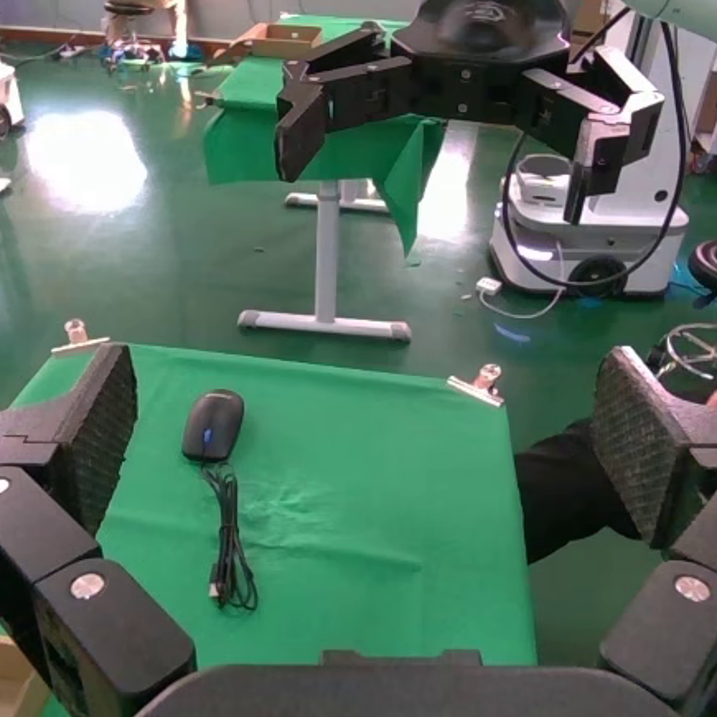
Distance of the mouse located at (x=215, y=414) from the lens (cm)? Digits only.
79.6

How wide does the mouse located at (x=215, y=414) measure (cm)? Digits only.
5.8

